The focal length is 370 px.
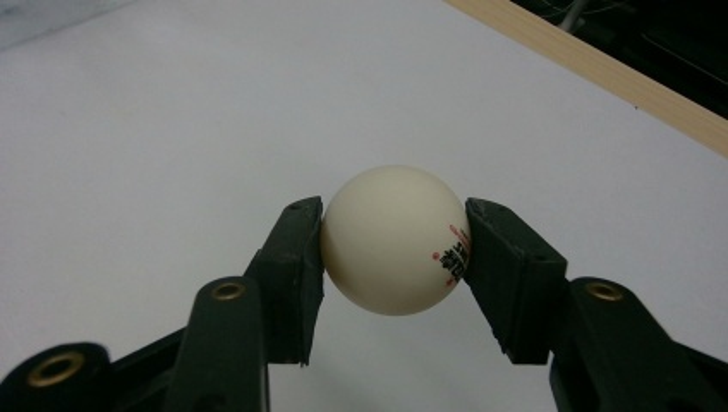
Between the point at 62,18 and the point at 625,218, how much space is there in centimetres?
41.0

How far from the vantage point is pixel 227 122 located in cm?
23.6

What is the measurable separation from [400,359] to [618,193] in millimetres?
182

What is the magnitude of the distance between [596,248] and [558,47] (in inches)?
9.08

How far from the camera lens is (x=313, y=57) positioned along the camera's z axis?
277 mm

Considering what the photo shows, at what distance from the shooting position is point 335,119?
24.7 cm

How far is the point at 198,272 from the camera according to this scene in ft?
0.605

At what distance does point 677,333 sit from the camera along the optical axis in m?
0.196

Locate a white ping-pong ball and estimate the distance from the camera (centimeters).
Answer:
(395, 237), 8.0 centimeters

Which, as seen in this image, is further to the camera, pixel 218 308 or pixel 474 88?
pixel 474 88

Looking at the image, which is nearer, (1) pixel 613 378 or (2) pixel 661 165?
(1) pixel 613 378

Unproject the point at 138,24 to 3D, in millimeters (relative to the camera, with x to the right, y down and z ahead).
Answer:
(-167, -134, 274)

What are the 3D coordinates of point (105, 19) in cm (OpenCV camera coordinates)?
(-19.0, -13.7, 27.3)

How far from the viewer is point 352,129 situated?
9.61 inches

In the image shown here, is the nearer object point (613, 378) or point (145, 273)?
point (613, 378)

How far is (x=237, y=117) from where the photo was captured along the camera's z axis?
0.239 meters

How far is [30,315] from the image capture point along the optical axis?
16.6 cm

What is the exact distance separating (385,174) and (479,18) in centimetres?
34.5
